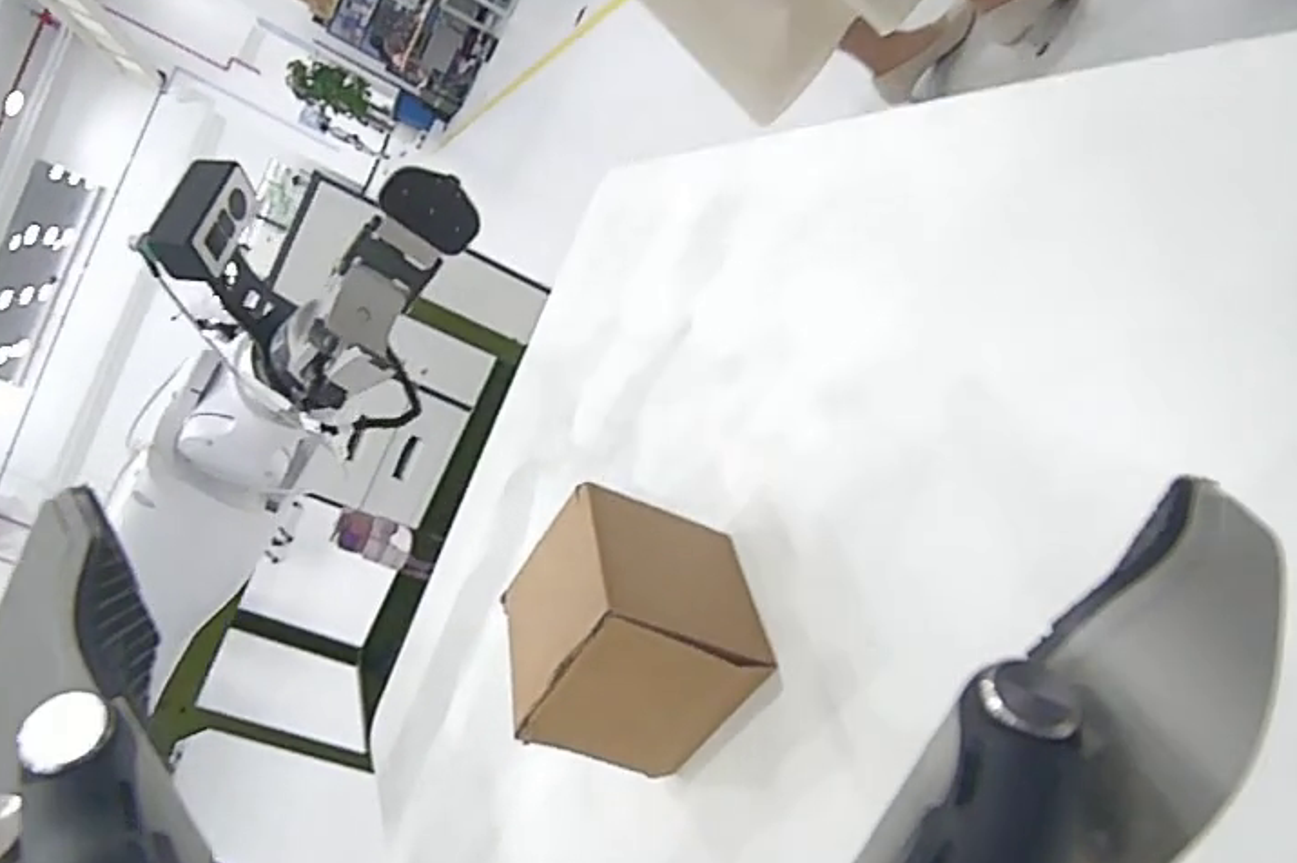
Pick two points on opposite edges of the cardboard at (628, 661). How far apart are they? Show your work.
Real size ≈ 11.5 cm
Endpoints: (594, 757), (681, 517)
Size in the image = √((681 − 594)² + (757 − 517)²) = 255 px
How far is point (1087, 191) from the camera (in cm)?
30.2
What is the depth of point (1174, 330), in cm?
25.1
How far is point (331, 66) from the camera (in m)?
5.448
